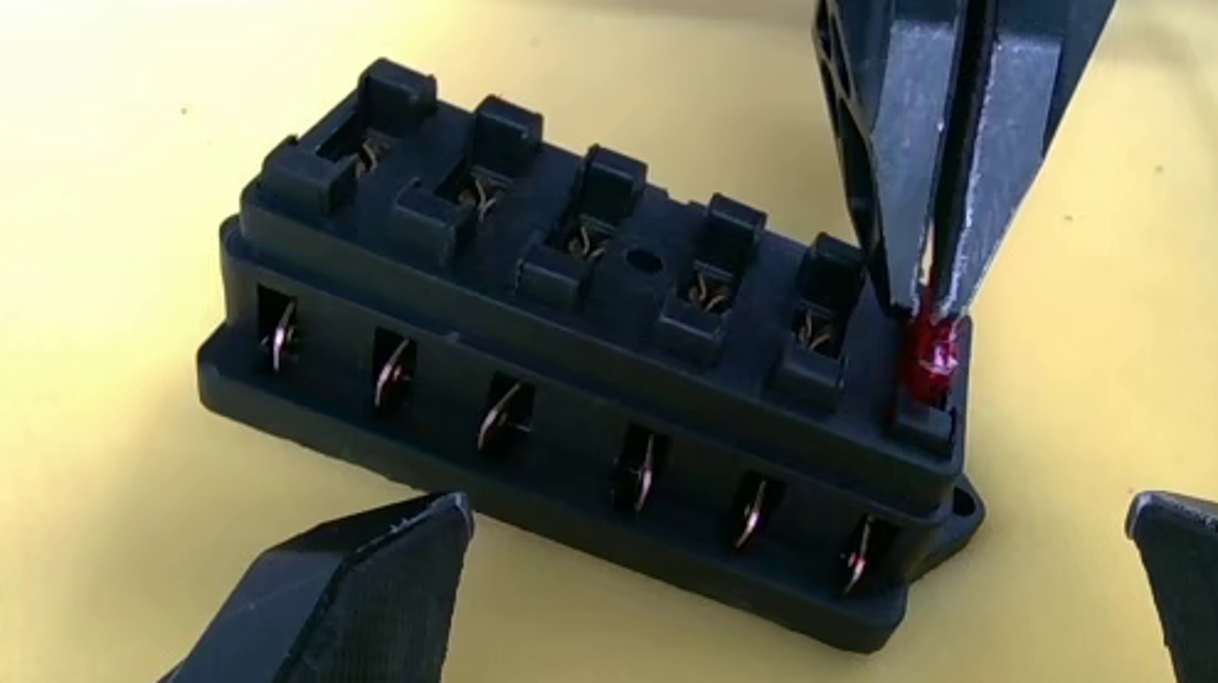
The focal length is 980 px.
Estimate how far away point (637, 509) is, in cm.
12.5
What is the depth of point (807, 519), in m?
0.121
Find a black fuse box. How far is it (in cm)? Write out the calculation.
Pixel: (479, 311)
Edges: (540, 534), (667, 197)
Span in the image = √((667 − 540)² + (534 − 197)²) = 360 px
Physical span ≈ 4.8 cm
Distance = focal length × physical span / span in the image = 980 × 4.8 / 360 = 13.1 cm
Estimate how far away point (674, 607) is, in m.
0.131
